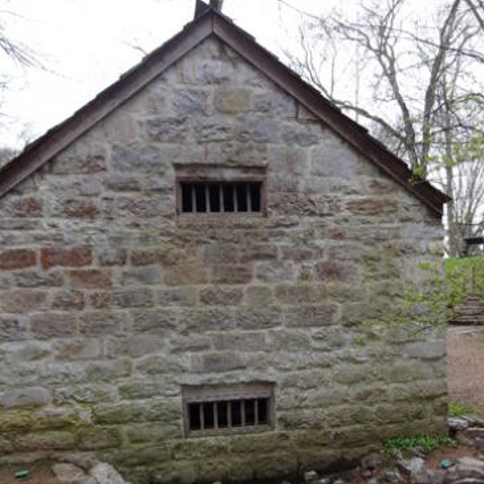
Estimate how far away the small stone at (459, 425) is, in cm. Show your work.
Edge pixels: (447, 424), (469, 424)
True size ≈ 24.1 cm
Size in the image = 469 − 447 = 22 px
Focal length ≈ 560 px
Depth = focal length × true size / size in the image = 560 × 24.1 / 22 = 613.5 cm
